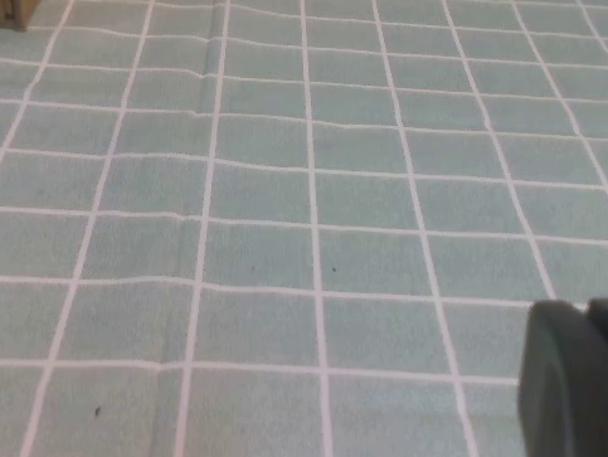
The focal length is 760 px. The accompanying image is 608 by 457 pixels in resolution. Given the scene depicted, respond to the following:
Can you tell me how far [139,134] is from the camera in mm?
365

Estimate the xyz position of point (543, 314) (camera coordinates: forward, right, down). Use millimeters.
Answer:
(109, 34, 12)

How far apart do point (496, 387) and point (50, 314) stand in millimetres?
162

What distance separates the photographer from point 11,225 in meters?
0.31

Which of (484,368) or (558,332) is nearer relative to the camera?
(558,332)

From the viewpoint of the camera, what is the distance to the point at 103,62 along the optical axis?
1.346 ft

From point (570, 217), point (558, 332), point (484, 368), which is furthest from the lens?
point (570, 217)

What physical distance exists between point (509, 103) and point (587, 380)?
1.149ft

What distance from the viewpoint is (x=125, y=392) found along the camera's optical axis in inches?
10.08

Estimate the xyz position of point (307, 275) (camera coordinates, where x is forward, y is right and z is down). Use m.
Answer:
(0.305, 0.002, 0.019)

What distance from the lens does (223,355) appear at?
27.1cm

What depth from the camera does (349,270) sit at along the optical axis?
309 mm

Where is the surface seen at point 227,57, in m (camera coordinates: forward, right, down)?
(0.427, -0.043, -0.097)

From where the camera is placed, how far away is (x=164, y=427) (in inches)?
9.75

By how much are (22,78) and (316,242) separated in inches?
7.32

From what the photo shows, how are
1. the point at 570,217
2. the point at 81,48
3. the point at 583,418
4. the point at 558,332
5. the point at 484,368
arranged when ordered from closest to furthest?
the point at 583,418 → the point at 558,332 → the point at 484,368 → the point at 570,217 → the point at 81,48

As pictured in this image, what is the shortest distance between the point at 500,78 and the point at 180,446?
290 millimetres

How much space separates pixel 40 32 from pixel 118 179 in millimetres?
142

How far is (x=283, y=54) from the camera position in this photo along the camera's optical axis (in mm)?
434

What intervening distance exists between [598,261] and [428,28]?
0.681 feet

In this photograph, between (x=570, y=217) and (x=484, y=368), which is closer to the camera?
(x=484, y=368)

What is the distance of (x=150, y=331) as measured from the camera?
0.905 ft
